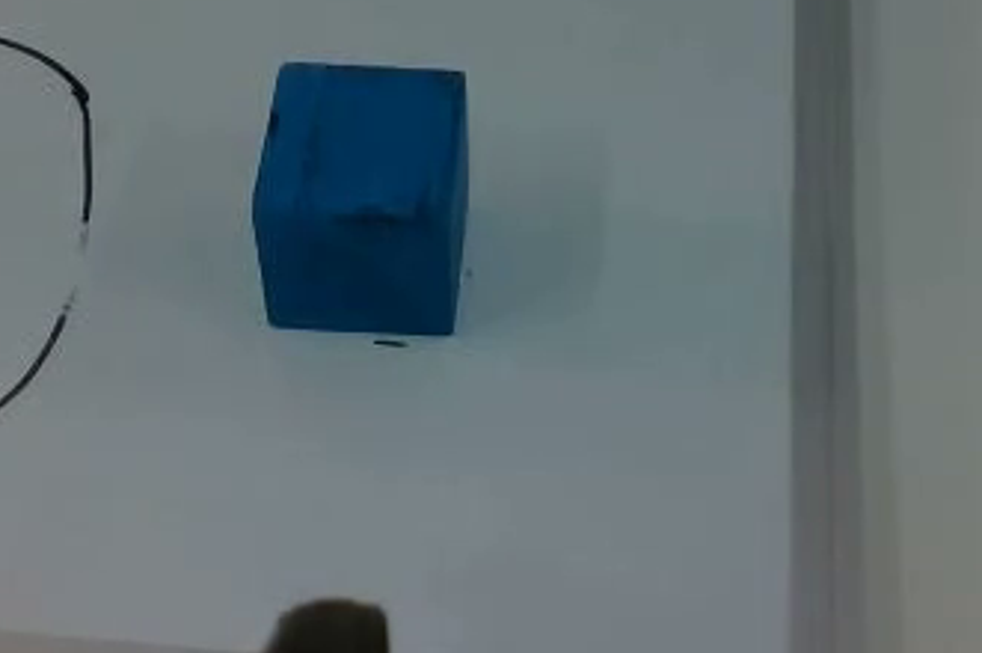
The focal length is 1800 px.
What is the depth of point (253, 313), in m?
0.485
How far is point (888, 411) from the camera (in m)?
0.463
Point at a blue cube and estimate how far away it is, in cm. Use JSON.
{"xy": [360, 203], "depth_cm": 44.1}
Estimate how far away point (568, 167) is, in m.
0.516
